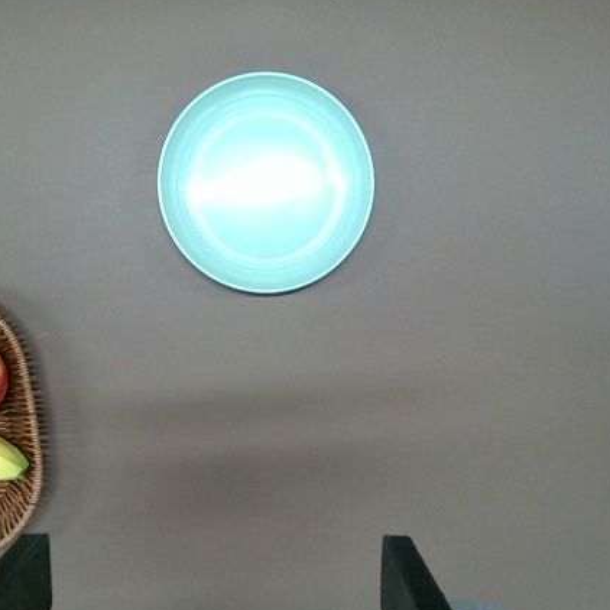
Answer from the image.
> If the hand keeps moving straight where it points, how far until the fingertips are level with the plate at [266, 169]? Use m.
~0.377 meters
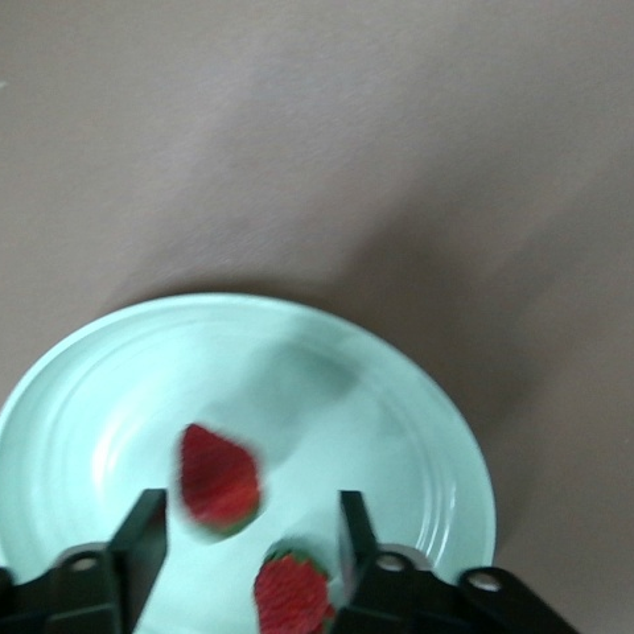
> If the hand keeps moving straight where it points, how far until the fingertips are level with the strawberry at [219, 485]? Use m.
~0.018 meters
